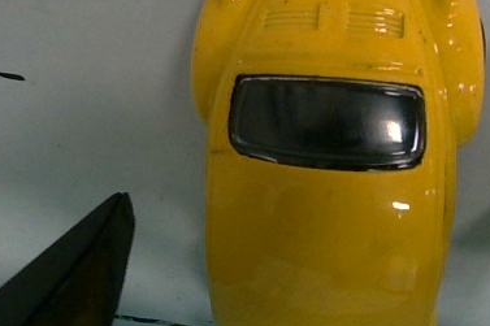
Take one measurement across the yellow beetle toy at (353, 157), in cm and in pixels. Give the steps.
Actual span ~ 3.6 cm
Endpoints: (208, 157), (455, 157)
Span in pixels = 455 - 208 = 247 px
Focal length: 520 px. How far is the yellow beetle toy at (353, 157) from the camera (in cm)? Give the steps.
Depth = focal length * actual span / span in pixels = 520 * 3.6 / 247 = 7.6 cm
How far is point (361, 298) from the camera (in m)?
0.074
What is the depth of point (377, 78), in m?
0.069
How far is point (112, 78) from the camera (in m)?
0.108
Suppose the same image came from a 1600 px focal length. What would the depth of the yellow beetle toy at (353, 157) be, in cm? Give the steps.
Depth = focal length * actual span / span in pixels = 1600 * 3.6 / 247 = 23.3 cm
